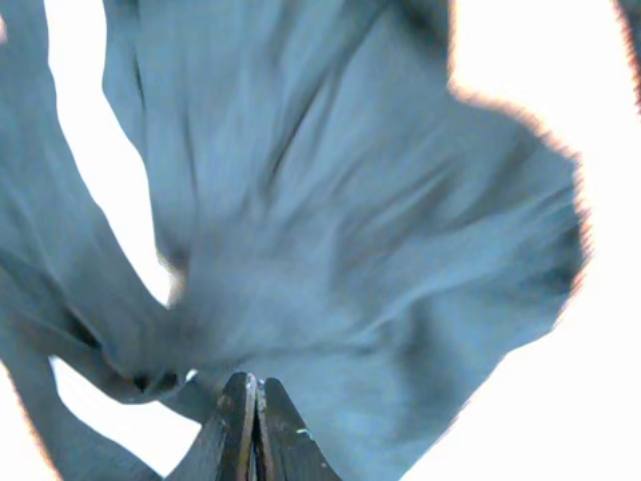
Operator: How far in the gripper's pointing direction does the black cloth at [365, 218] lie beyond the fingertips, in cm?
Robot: roughly 10.8 centimetres
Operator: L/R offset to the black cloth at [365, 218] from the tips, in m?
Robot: 0.048 metres right
